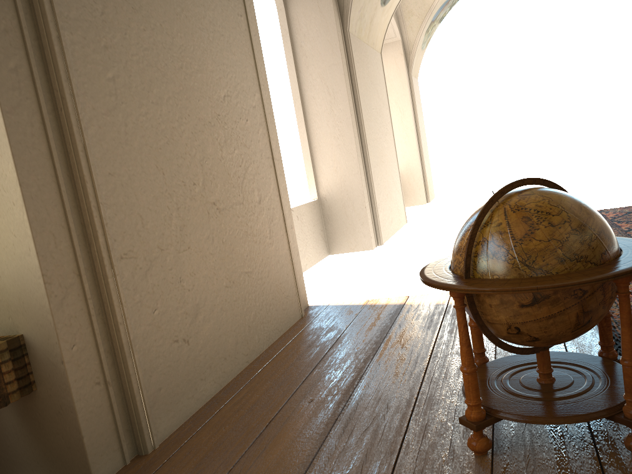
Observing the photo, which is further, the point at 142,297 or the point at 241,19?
the point at 241,19

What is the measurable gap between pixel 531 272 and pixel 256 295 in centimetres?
331

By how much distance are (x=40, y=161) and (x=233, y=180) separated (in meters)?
2.28

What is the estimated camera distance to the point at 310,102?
34.9 ft

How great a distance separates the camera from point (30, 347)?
3.34 meters

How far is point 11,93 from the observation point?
3.19 m

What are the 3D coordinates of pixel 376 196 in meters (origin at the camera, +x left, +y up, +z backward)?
(-1.23, 0.82, -11.21)

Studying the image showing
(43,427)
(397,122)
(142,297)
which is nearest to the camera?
(43,427)

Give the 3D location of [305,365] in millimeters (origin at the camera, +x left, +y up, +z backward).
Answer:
(93, -1151, -4953)

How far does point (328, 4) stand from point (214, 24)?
537cm

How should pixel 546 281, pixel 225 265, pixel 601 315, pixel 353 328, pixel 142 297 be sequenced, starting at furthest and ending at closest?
pixel 353 328 > pixel 225 265 > pixel 142 297 > pixel 601 315 > pixel 546 281

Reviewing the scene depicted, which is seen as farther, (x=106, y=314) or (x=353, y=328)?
(x=353, y=328)

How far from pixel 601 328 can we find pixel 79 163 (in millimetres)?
3448

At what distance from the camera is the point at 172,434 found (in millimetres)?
3979

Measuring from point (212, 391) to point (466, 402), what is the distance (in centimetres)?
233

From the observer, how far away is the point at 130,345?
12.2 feet

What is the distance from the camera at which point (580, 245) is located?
2.76 m

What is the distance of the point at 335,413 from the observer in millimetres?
3870

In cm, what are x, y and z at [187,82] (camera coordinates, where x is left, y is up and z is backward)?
(112, 135, -485)

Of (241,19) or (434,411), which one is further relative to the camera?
(241,19)

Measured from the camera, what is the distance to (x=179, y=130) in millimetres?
4639

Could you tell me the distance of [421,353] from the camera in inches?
187

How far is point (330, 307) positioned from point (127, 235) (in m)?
3.48
